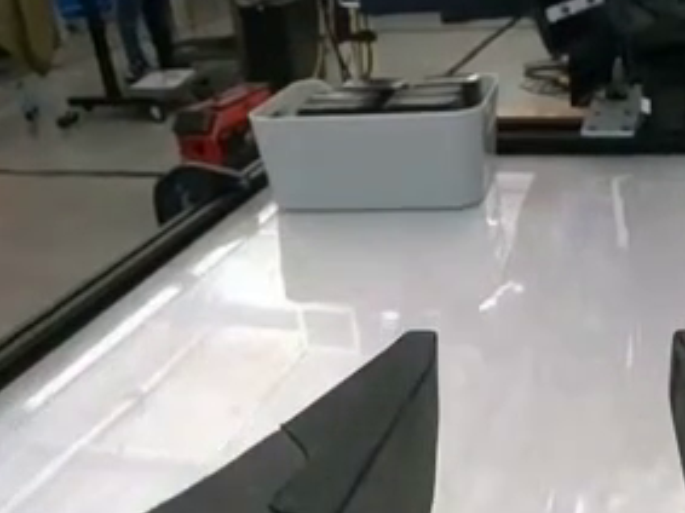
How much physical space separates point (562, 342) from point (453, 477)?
0.370 feet

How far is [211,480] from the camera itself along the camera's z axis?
6.9cm

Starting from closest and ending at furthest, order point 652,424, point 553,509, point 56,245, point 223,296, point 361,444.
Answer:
point 361,444 < point 553,509 < point 652,424 < point 223,296 < point 56,245

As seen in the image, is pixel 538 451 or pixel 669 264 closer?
pixel 538 451

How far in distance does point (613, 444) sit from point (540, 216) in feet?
0.864

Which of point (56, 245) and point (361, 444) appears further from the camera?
point (56, 245)

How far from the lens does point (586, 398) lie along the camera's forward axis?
14.27 inches

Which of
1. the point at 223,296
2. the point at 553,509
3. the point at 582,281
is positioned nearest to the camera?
the point at 553,509

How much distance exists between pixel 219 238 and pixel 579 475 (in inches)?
14.36

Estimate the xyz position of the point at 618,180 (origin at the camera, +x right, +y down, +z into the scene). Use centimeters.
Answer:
(22.5, -6.2, 61.2)

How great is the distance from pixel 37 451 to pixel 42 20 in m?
3.799

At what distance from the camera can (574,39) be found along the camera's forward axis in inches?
21.72

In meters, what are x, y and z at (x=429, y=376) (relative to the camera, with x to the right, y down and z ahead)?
(0.010, 0.014, 0.091)

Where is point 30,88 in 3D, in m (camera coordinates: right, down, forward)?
(-1.649, -0.914, 4.551)

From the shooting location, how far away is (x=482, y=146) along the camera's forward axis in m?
0.595

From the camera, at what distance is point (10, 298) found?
2626mm

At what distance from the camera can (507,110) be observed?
0.767 meters

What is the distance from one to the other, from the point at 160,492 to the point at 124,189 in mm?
3144

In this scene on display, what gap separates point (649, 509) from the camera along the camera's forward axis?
294mm

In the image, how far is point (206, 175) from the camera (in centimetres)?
69.1

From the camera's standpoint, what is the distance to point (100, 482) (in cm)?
37.4

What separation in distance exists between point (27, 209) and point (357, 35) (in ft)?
8.027

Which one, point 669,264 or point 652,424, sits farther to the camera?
point 669,264
